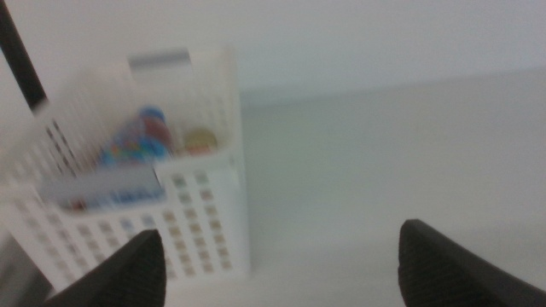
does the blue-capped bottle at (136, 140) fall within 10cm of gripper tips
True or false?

false

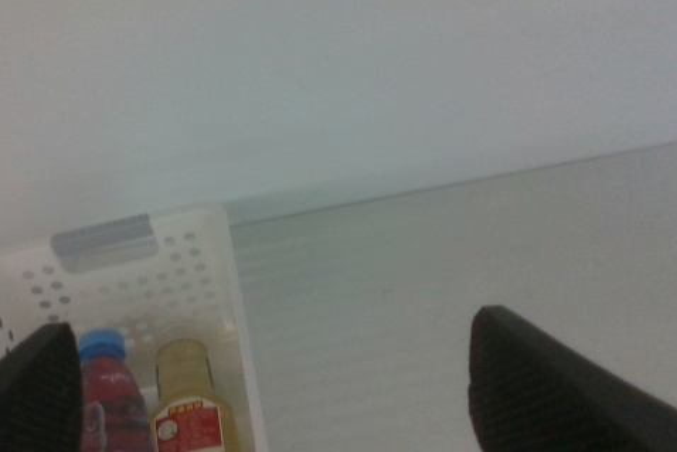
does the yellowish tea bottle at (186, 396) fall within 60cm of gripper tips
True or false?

true

